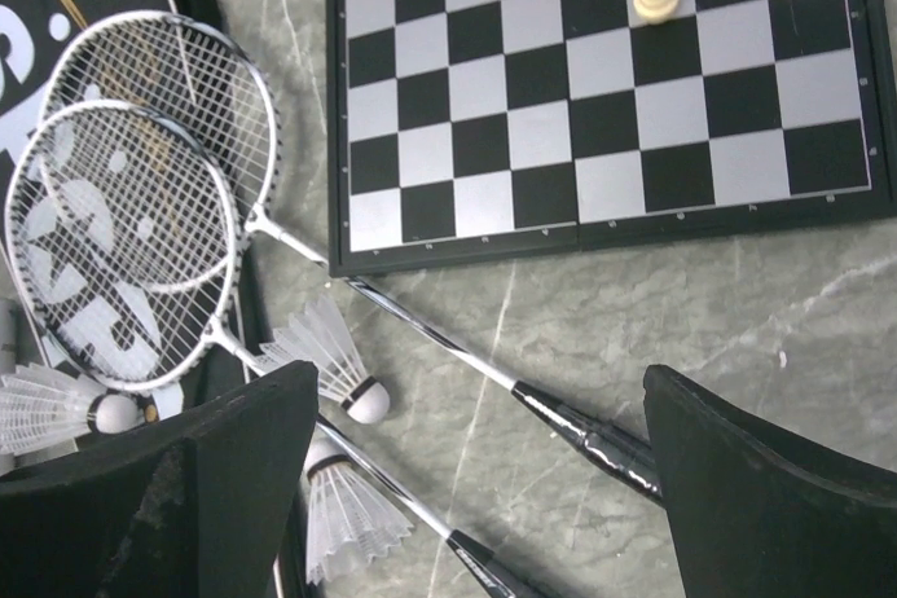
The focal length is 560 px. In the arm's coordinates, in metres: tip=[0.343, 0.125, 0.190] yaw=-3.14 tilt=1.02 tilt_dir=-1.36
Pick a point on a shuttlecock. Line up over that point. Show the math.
Shuttlecock: pixel (48, 408)
Where the gripper would land: (594, 369)
Error right in the picture ≈ -0.367 m
Error up in the picture ≈ -0.028 m
Picture right, in the arm's axes = (cos(yaw), sin(yaw)) = (cos(-3.14), sin(-3.14)) = (-1.000, -0.002)
Picture up, in the arm's axes = (-sin(yaw), cos(yaw)) = (0.002, -1.000)
Move = error right × picture right + error up × picture up = -0.367 × (-1.000, -0.002) + (-0.028) × (0.002, -1.000) = (0.367, 0.029) m
New position = tip + move = (0.343, 0.125) + (0.367, 0.029) = (0.710, 0.154) m
Distance to move = √(0.367² + 0.029²) = 0.368 m
Lined up already (within 0.02 m)? 0.368 ≥ 0.02, so no
